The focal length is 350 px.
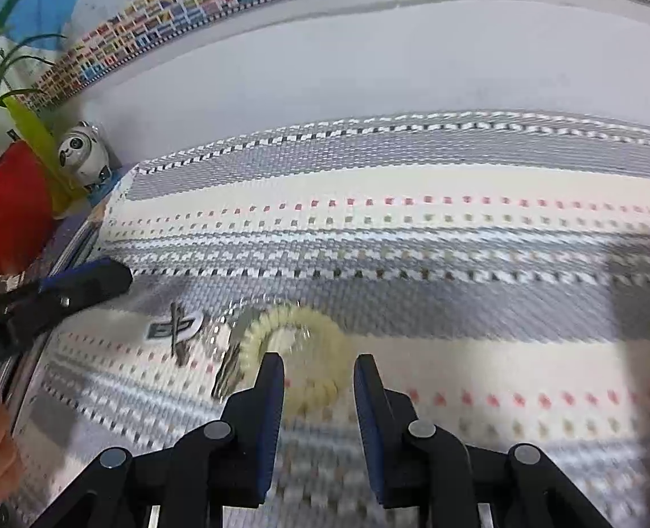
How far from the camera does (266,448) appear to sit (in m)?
0.077

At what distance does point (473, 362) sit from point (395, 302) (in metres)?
0.054

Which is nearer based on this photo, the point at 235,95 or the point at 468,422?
the point at 468,422

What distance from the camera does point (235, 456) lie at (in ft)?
0.233

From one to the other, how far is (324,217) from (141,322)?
15.4 centimetres

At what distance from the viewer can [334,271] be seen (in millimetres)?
209

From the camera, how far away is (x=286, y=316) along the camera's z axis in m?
0.190

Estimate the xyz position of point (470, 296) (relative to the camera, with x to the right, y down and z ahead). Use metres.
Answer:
(0.077, 0.017, 0.173)

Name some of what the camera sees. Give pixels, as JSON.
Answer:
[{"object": "hair tie", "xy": [296, 345]}]

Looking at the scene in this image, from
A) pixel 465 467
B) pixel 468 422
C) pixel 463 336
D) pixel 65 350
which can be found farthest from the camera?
pixel 65 350

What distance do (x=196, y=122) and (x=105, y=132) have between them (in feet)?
0.539

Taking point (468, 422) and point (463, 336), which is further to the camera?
point (463, 336)

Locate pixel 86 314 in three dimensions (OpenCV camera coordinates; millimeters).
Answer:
(-212, 44, 257)

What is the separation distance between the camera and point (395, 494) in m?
0.064

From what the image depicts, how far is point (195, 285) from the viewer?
0.236 meters

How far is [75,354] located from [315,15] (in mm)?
337

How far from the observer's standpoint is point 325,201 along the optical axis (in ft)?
0.789

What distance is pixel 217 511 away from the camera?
0.057 metres
